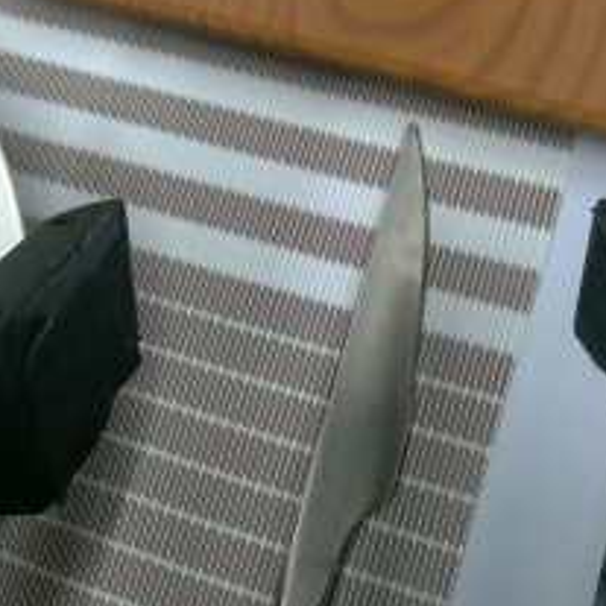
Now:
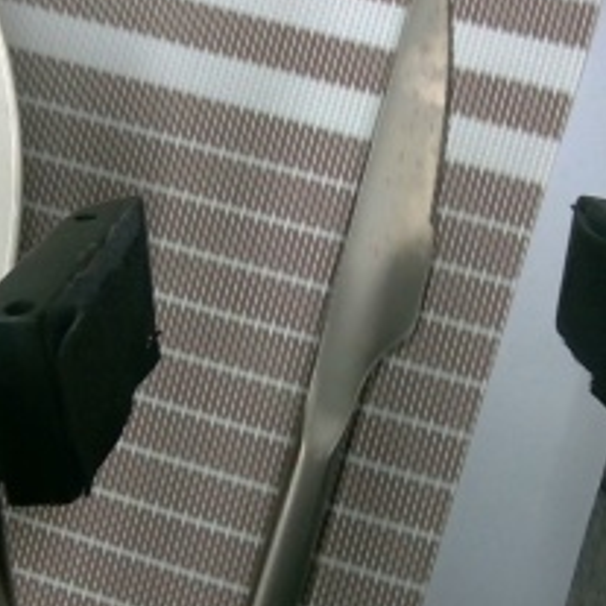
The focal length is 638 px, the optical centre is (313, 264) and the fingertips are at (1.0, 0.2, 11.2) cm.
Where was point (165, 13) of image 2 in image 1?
[171, 191]
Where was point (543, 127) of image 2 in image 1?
[513, 301]
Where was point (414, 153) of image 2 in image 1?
[392, 324]
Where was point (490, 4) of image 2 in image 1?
[462, 188]
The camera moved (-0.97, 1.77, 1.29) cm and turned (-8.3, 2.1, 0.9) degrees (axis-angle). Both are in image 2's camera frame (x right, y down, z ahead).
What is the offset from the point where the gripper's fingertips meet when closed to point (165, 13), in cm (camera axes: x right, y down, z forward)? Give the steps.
In image 1: (171, 191)
Lens distortion: small
Corrected for the turn = (171, 191) rotated by (8.3, -2.1, -0.9) degrees = (140, 97)
Disparity in y = 97 - 13 = 84 px
Pixels from centre = 97 - 264 = -167 px
Depth = (focal length · move down - pixels from centre · move ahead) / disparity = (638 · 1.77 - (-167) · 1.29) / 84 = (1129.26 - (-215.43)) / 84 = 1344.69 / 84 = 16.0 cm
Right of the camera = (x - centre x) · depth / focal length = (165 - 313) · 16.0 / 638 = -3.7 cm
Down from the camera = (y - centre y) · depth / focal length = (13 - 264) · 16.0 / 638 = -6.3 cm
Offset = (right, down, depth) - fingertips = (-3.7, -6.3, 16.0) - (1.0, 0.2, 11.2) = (-4.7, -6.5, 4.8) cm
Between the fingers? no
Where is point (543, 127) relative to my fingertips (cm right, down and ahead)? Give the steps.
In image 1: (513, 301)
Lens distortion: small
Corrected for the turn = (513, 301) rotated by (8.3, -2.1, -0.9) degrees = (488, 206)
Disparity in y = 206 - 127 = 79 px
Pixels from centre = 206 - 264 = -58 px
Depth = (focal length · move down - pixels from centre · move ahead) / disparity = (638 · 1.77 - (-58) · 1.29) / 79 = (1129.26 - (-74.82)) / 79 = 1204.08 / 79 = 15.2 cm
Right of the camera = (x - centre x) · depth / focal length = (543 - 313) · 15.2 / 638 = 5.5 cm
Down from the camera = (y - centre y) · depth / focal length = (127 - 264) · 15.2 / 638 = -3.3 cm
Offset = (right, down, depth) - fingertips = (5.5, -3.3, 15.2) - (1.0, 0.2, 11.2) = (4.5, -3.5, 4.0) cm
Between the fingers? no
